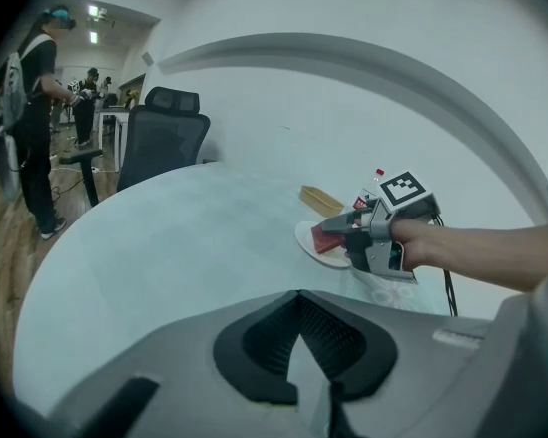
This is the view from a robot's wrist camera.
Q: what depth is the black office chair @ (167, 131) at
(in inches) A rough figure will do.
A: 31
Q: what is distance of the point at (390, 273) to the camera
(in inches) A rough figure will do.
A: 6
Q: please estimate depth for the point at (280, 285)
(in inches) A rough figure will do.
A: 8
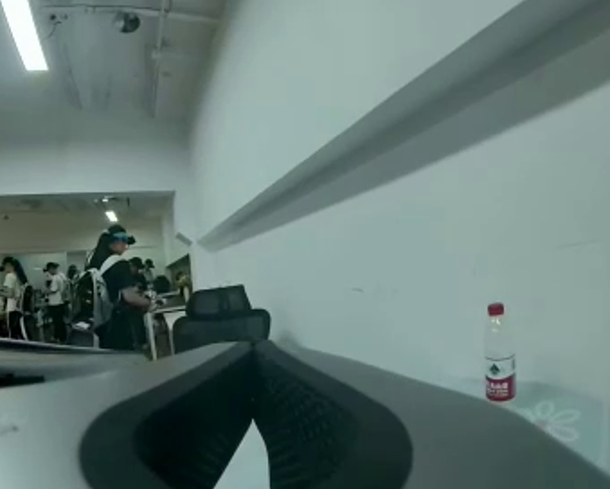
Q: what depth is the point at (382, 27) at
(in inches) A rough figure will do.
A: 23
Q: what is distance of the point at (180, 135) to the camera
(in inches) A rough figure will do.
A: 119
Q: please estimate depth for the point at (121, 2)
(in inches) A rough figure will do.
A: 51
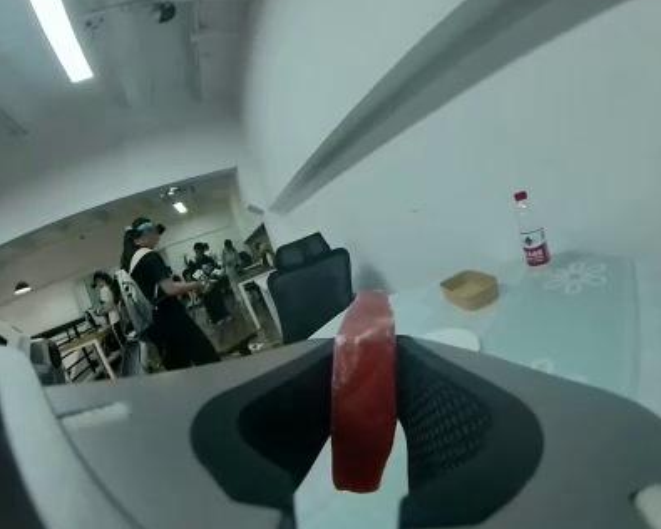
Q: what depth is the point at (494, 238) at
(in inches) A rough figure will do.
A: 30
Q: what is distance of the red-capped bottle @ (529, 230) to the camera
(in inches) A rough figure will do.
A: 20
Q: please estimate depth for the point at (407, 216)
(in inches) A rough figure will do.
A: 45
